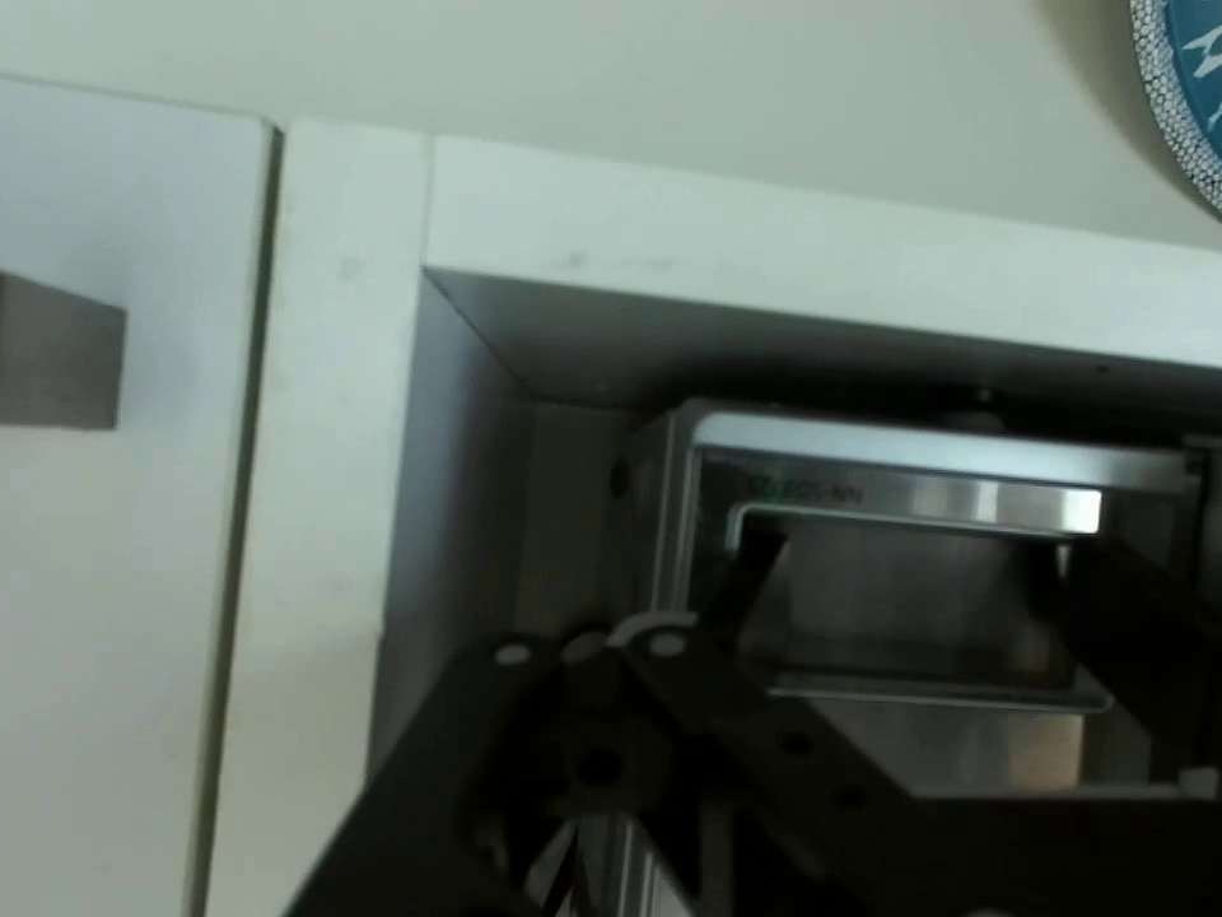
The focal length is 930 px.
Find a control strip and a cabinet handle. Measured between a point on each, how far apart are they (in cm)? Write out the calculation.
Control strip: at (896, 489), depth ≈ 15.5 cm
Cabinet handle: at (45, 344), depth ≈ 10.7 cm
Offset in the image plane ≈ 10.6 cm
Depth offset = 15.5 - 10.7 = 4.8 cm
Total distance = √(offset in the image plane² + depth offset²) = √(10.6² + 4.8²) = 11.6 cm
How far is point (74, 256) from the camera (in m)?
0.123
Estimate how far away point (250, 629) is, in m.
0.126
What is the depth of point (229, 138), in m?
0.126
